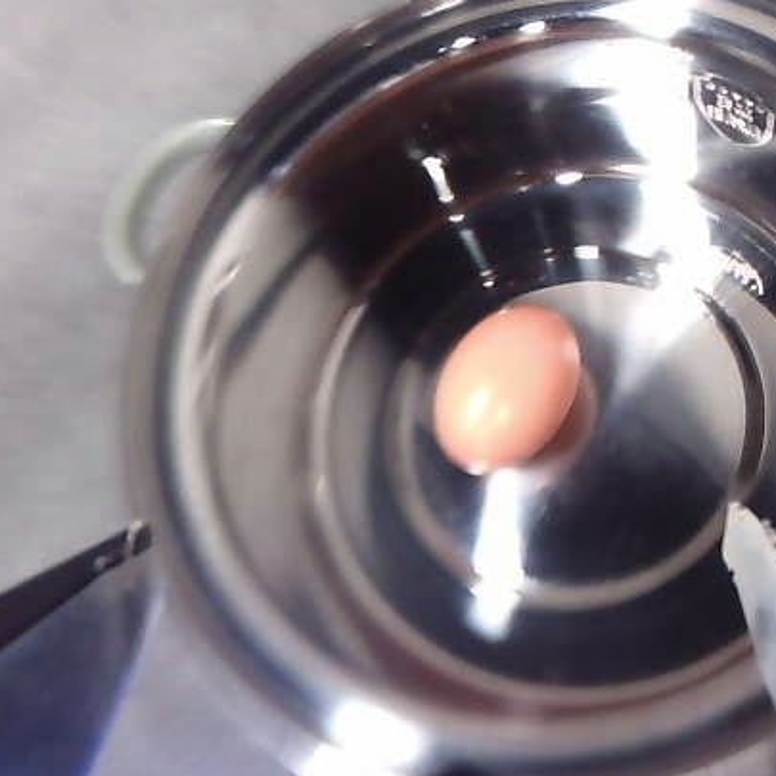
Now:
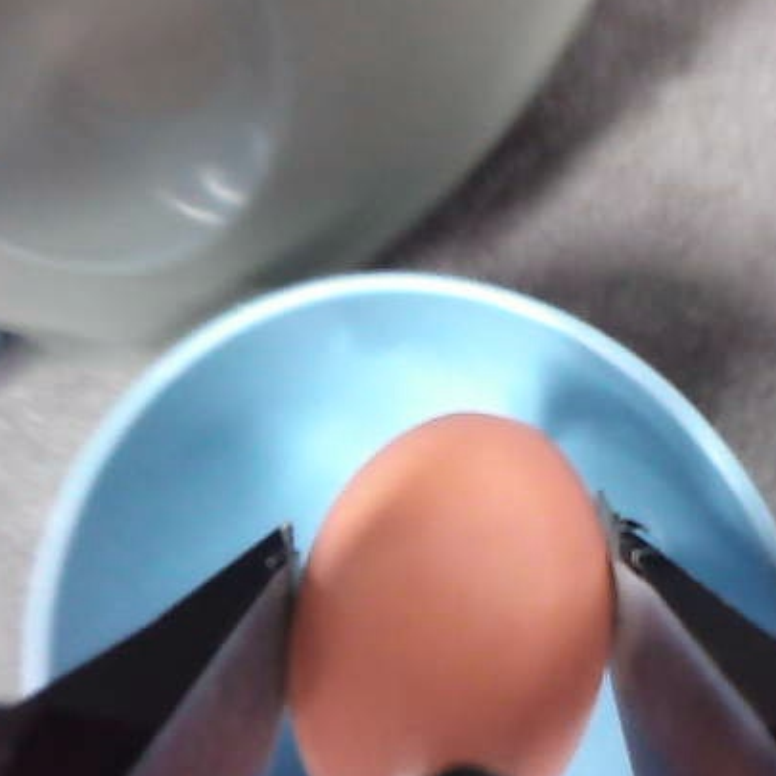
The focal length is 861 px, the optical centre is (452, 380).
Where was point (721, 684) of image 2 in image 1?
on the gripper
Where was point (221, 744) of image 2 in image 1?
on the gripper
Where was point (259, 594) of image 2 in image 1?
on the gripper
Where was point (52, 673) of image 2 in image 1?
on the gripper
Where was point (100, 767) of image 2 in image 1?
on the gripper
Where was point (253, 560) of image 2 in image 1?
on the gripper
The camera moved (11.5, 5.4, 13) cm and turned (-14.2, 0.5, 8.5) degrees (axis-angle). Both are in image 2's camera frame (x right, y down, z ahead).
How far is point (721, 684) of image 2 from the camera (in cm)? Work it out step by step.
In image 1: it moves with the camera, so can't triangulate
Estimated depth ~ 8.9 cm
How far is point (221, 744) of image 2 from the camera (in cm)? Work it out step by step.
In image 1: it moves with the camera, so can't triangulate
Estimated depth ~ 9.5 cm
